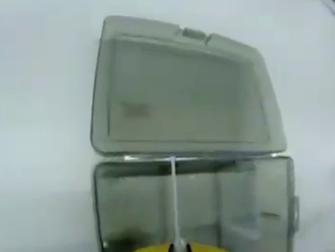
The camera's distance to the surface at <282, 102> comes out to 234 millimeters.
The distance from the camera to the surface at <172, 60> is 170 millimeters.
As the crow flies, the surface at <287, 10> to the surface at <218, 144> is 403 millimeters.
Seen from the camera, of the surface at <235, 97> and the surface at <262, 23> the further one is the surface at <262, 23>.
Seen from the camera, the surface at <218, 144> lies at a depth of 156 millimeters.
